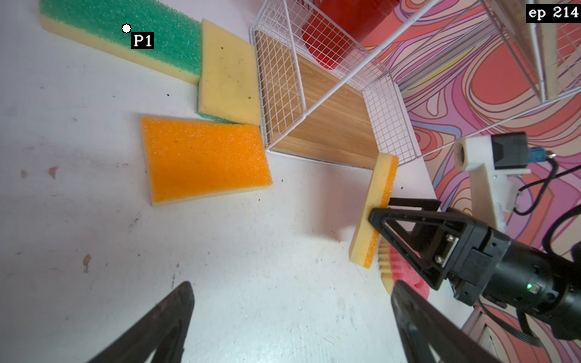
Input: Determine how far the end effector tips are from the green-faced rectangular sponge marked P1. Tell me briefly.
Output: Estimated at 24.8 cm.
